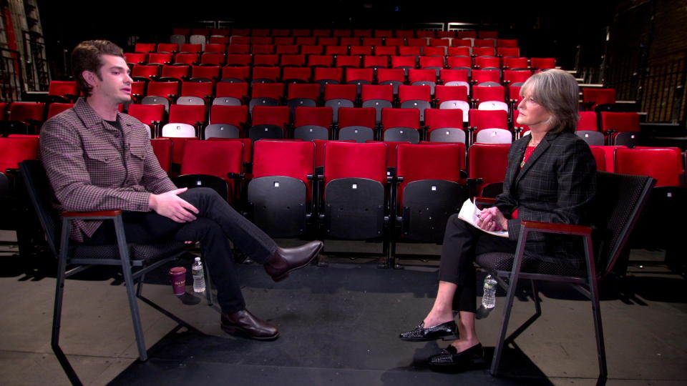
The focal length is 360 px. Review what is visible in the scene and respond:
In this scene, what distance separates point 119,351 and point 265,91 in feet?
13.8

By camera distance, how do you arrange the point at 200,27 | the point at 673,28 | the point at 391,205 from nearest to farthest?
the point at 391,205 → the point at 673,28 → the point at 200,27

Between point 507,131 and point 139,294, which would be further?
point 507,131

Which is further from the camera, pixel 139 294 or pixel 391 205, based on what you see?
pixel 391 205

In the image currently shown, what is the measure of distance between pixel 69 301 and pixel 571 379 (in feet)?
7.57

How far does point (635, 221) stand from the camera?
3.93 ft

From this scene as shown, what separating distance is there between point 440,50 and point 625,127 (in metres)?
3.98

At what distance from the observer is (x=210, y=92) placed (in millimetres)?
5086

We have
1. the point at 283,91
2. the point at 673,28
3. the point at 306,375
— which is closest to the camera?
the point at 306,375

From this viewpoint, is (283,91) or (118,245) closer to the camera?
(118,245)

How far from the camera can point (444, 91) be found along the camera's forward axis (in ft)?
16.5

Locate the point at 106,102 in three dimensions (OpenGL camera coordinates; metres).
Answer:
(-1.01, 0.39, -1.53)

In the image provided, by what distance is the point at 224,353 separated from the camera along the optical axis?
56.5 inches

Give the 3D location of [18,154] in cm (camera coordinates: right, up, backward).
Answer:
(-237, 28, -262)

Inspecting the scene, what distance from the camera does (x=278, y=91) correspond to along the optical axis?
5062 mm

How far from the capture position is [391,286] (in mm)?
2105

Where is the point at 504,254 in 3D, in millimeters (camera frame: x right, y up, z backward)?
(618, -238, -1379)

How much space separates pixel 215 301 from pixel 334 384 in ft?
3.00

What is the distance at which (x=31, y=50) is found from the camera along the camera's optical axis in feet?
22.4

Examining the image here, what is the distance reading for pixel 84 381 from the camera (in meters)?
1.26

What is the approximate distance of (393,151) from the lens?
9.68ft

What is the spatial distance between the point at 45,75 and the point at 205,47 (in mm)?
3220

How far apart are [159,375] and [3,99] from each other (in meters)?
7.28
